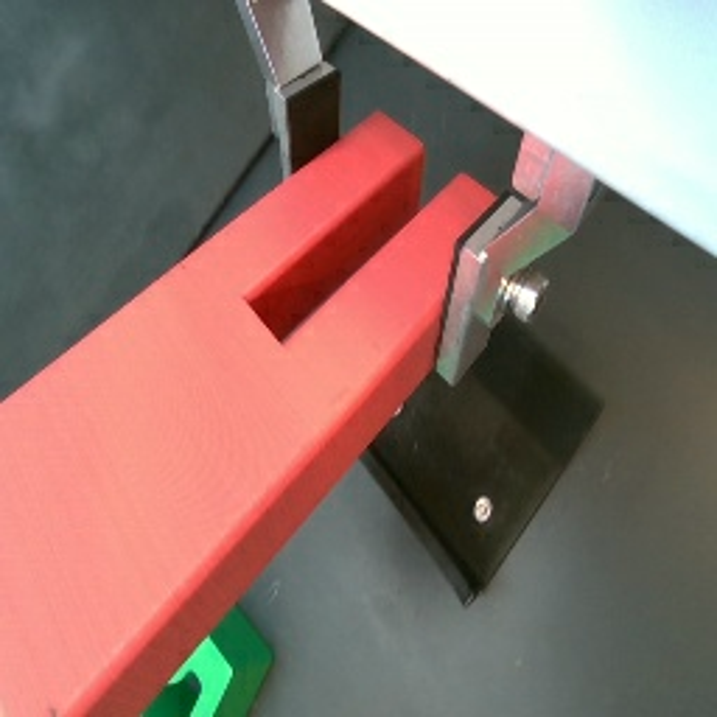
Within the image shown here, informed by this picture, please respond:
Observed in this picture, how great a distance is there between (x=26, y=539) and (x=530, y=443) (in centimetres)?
25.1

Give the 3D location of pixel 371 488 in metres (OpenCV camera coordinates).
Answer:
(0.015, 0.066, 0.304)

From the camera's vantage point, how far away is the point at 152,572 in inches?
3.60

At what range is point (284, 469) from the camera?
103 millimetres

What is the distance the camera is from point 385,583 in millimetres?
287

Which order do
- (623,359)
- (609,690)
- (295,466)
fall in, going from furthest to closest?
(623,359), (609,690), (295,466)

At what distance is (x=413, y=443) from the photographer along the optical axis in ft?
0.964

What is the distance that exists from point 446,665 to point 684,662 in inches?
4.83

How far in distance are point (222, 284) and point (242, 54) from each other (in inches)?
12.67

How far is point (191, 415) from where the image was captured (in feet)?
0.357

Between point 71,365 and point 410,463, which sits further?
point 410,463

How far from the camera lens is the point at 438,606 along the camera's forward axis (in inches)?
10.72

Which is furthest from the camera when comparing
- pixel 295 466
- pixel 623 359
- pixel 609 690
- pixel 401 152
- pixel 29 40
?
pixel 29 40

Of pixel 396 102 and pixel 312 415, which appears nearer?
pixel 312 415

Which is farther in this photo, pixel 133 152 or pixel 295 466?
pixel 133 152

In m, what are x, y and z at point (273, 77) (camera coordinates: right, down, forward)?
(-0.025, -0.069, 0.141)

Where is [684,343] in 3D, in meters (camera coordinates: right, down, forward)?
(0.199, -0.008, 0.258)

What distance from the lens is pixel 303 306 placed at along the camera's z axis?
5.99 inches

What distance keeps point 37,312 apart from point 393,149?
0.370m

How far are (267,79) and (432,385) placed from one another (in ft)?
0.631

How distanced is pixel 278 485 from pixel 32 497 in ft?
0.182

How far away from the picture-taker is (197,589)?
0.093 m

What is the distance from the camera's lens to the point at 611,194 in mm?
293
